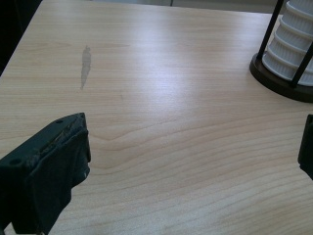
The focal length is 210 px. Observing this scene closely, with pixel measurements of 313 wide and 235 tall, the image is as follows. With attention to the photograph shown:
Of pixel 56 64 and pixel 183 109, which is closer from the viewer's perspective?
pixel 183 109

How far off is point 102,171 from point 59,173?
74 mm

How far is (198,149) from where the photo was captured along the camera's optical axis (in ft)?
0.532

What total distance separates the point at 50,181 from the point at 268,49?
0.269m

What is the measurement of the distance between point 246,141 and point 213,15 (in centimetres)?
36.0

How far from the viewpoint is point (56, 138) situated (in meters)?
0.070

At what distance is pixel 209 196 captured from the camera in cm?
13.4

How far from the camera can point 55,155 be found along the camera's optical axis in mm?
67

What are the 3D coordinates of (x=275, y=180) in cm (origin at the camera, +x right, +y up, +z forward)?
(8.5, -4.5, 14.5)

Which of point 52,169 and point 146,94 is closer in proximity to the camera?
point 52,169

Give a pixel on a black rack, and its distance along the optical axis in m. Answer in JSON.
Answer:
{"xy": [300, 88], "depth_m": 0.224}

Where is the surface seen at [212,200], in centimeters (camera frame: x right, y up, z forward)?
(3.6, -5.2, 13.2)

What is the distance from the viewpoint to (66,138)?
0.074 metres

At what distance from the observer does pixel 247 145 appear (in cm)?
16.9

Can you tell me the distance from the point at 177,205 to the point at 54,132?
8.7 cm

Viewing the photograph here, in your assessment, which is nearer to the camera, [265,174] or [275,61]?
[265,174]

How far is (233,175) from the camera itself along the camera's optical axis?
0.146 metres

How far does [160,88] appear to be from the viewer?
0.716ft
